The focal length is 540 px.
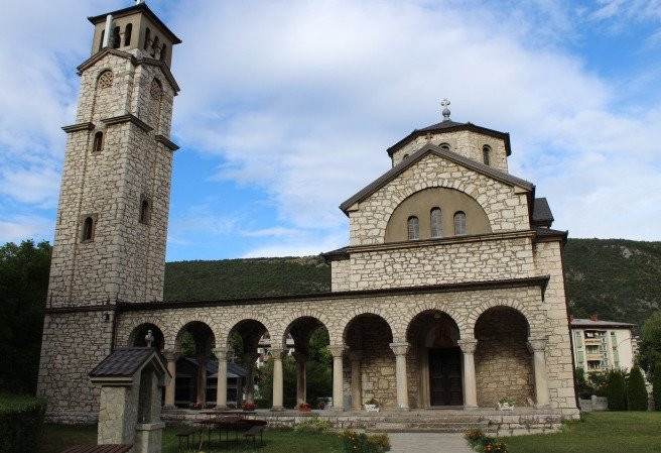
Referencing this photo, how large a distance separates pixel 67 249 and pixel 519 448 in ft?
57.8

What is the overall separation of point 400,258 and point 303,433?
6955mm

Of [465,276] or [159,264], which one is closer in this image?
[465,276]

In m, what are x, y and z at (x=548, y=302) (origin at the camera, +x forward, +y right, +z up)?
(18.92, 7.63, -2.64)

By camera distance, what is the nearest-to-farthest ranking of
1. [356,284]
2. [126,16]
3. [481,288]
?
1. [481,288]
2. [356,284]
3. [126,16]

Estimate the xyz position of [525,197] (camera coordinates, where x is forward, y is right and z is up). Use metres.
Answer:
(18.70, 6.74, 1.01)

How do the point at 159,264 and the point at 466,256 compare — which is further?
the point at 159,264

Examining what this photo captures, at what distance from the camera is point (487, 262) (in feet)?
60.1

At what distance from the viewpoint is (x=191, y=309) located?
19078 mm

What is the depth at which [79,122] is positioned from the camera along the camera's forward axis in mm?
22609

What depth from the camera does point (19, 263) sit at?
2406 centimetres

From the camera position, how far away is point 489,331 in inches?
715

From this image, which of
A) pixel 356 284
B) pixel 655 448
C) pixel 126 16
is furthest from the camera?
pixel 126 16

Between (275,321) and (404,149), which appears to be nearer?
(275,321)

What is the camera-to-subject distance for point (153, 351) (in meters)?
9.79

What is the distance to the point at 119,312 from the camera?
19875 mm

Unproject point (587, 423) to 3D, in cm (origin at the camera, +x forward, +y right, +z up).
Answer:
(1631, 776, -592)

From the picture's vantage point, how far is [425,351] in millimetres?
18891

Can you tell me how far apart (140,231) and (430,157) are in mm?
11792

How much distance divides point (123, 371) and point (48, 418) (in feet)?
41.7

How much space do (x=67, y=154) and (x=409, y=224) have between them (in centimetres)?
1432

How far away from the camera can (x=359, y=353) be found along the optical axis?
1922 cm

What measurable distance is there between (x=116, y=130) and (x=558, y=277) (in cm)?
1777
